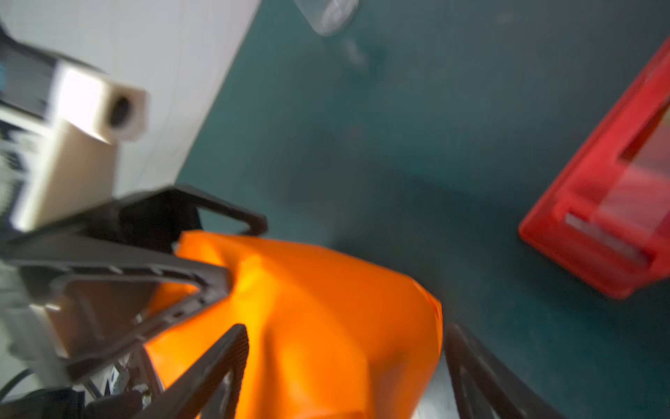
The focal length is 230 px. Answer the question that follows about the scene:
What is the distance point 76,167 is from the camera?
133 mm

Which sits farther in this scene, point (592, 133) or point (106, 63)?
point (106, 63)

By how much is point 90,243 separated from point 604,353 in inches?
11.29

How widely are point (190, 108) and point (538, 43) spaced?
62.2 centimetres

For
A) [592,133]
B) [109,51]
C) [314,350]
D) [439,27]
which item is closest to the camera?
[314,350]

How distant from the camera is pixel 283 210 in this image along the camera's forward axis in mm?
312

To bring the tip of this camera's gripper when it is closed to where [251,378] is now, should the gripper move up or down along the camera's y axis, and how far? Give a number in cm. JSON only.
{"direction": "down", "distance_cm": 2.6}

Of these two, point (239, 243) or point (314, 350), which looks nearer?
point (314, 350)

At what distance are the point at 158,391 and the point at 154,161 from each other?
418 millimetres

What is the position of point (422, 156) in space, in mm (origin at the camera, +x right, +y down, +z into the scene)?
(77, -41, 230)

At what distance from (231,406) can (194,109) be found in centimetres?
61.3

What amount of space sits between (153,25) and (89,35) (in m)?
0.099

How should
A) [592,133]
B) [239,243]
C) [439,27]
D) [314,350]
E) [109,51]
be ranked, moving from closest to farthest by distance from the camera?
[314,350] < [239,243] < [592,133] < [439,27] < [109,51]

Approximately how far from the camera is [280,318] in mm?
112

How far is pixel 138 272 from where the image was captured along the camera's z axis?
0.117m

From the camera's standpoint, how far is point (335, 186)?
0.277 meters

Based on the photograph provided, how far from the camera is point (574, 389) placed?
0.140 m

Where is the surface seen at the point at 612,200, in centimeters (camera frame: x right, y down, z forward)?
(12.5, 0.0, 10.9)

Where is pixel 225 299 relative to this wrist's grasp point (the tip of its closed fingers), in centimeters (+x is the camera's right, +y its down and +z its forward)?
(-6.5, 0.0, 3.5)

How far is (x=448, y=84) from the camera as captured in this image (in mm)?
236

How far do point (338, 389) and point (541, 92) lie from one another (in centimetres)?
24.5

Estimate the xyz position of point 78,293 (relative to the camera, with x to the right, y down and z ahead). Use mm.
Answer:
(-124, 40, 109)

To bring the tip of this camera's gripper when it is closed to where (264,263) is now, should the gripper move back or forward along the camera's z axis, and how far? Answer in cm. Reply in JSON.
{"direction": "forward", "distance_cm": 3.1}

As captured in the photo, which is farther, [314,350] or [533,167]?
[533,167]

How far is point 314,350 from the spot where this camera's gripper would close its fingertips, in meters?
0.017

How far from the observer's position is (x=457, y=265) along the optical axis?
190 millimetres

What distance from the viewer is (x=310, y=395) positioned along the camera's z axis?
0.311 ft
